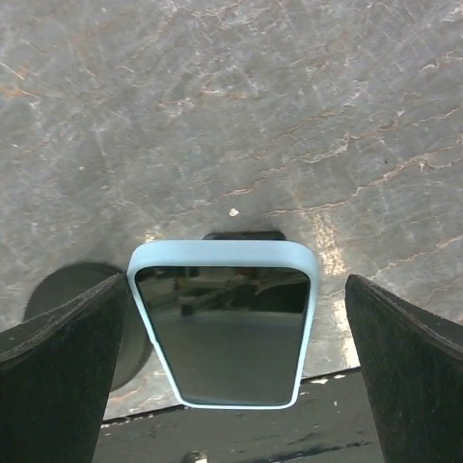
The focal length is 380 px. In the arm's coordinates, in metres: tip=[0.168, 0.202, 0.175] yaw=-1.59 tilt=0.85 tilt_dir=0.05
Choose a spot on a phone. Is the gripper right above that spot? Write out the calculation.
Phone: pixel (222, 333)
Spot straight below the gripper: (237, 284)
Offset right in the picture: about -0.009 m
Offset up in the picture: about -0.026 m
Picture right, in the arm's axes = (cos(yaw), sin(yaw)) = (cos(-1.59), sin(-1.59)) = (-0.019, -1.000)
Picture up, in the arm's axes = (-sin(yaw), cos(yaw)) = (1.000, -0.019)
Move = offset right * picture right + offset up * picture up = -0.009 * (-0.019, -1.000) + (-0.026) * (1.000, -0.019) = (-0.026, 0.009) m
New position = tip + move = (0.168, 0.202) + (-0.026, 0.009) = (0.142, 0.211) m
Length of the move = sqrt((-0.026)^2 + 0.009^2) = 0.028 m
Lined up (within 0.02 m)? 0.028 >= 0.02, so no
